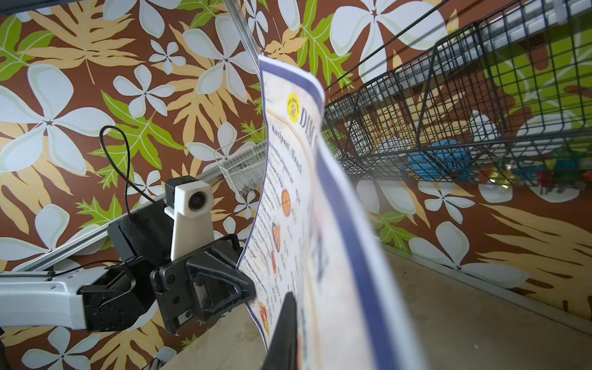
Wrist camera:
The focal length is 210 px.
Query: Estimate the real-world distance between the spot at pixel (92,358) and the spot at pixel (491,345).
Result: 94.5 cm
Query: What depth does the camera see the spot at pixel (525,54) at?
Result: 23.0 cm
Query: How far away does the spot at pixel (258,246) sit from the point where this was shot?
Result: 16.9 cm
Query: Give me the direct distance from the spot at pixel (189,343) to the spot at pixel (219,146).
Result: 62.7 cm
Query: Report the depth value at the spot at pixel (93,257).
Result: 58.1 cm
